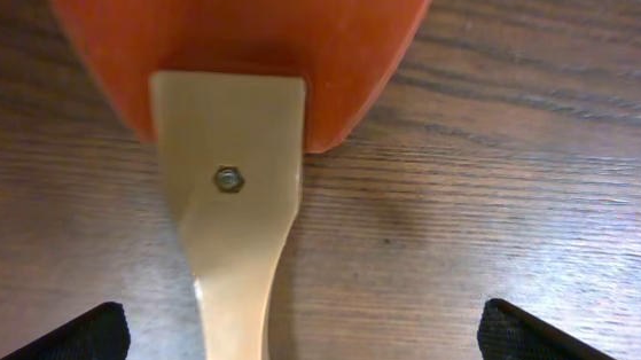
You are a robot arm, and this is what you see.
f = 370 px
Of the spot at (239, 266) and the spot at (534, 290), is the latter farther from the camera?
yes

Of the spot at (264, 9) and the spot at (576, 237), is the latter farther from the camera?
yes

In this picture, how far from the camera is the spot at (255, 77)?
8.0cm

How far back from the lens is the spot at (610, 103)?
9.7cm

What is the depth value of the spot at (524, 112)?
9.8cm

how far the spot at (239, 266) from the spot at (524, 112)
8.4cm

